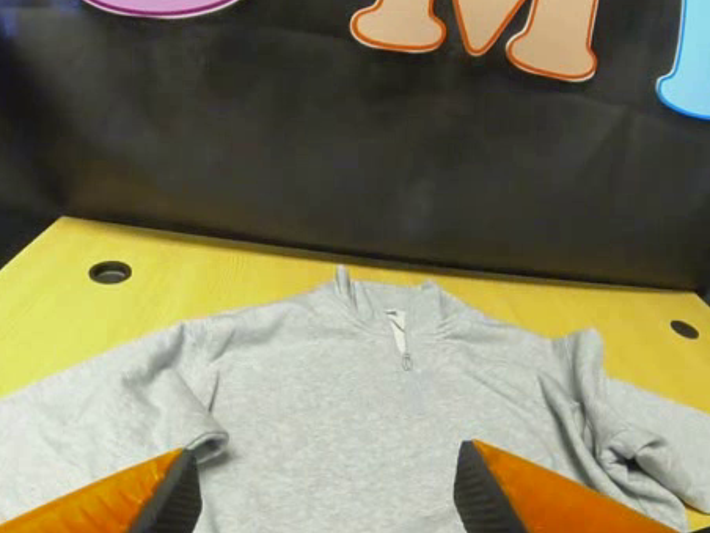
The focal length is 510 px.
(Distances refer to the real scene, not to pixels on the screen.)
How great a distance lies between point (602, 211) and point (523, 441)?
409 millimetres

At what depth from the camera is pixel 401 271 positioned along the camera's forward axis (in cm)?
68.3

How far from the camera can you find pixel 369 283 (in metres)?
0.627

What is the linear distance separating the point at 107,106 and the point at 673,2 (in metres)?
0.761

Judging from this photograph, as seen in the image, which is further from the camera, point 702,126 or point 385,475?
point 702,126

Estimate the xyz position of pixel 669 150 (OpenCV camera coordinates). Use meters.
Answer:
(0.463, -0.185, 0.613)

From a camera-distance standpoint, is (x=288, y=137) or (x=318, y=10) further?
(x=288, y=137)

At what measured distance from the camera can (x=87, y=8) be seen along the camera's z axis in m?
0.438

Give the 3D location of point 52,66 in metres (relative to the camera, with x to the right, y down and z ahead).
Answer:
(-0.358, -0.265, 0.474)

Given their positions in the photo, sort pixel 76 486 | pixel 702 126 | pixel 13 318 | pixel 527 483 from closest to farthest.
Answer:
1. pixel 527 483
2. pixel 76 486
3. pixel 13 318
4. pixel 702 126

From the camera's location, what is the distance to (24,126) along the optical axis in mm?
514

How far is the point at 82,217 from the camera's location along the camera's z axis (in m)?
0.623

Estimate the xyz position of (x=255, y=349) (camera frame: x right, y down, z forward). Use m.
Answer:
(-0.098, 0.094, 0.484)

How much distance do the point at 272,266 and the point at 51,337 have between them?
297 mm

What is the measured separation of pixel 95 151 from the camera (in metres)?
0.551

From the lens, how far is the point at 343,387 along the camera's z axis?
0.461 meters

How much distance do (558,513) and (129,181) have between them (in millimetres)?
616

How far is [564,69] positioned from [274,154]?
384mm

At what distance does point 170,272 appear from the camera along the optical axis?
58.1cm

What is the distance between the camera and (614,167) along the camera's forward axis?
24.50 inches

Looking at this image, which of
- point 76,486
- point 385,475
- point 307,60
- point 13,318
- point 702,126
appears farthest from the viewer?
point 702,126

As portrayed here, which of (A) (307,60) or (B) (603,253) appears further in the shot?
(B) (603,253)

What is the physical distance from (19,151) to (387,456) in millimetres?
592
